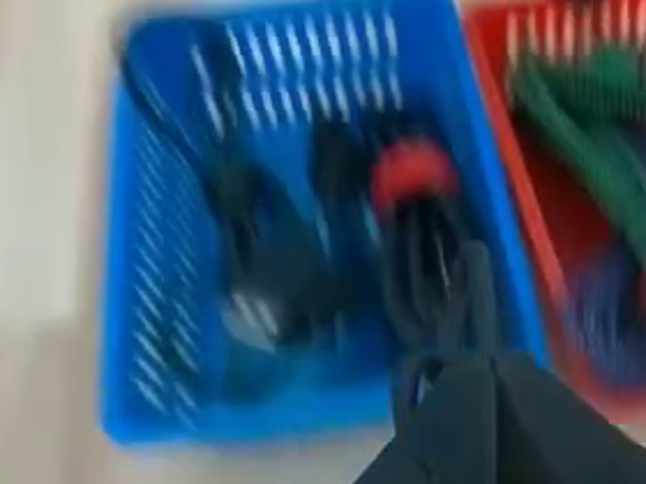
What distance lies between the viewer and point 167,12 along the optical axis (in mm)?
246

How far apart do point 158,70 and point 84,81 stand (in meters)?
0.08

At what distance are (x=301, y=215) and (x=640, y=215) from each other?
0.11 m

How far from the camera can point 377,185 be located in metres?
0.24

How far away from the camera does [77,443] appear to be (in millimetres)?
246

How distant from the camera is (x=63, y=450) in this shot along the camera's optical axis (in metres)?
0.24

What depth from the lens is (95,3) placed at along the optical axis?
0.35m

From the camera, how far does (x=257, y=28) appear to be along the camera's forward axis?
0.847ft

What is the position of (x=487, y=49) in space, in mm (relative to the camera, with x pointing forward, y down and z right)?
(261, -68, 59)

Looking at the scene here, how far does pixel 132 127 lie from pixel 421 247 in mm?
97

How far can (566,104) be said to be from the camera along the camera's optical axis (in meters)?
0.24

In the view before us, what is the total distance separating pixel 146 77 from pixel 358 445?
0.14 metres

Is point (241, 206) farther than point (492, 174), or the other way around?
point (241, 206)

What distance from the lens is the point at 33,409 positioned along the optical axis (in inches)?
9.97

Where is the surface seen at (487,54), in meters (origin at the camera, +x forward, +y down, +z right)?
(0.262, -0.067, 0.059)

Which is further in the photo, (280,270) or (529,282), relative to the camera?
(280,270)

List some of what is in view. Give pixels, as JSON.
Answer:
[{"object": "black cable", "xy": [441, 305]}]

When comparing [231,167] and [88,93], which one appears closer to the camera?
[231,167]
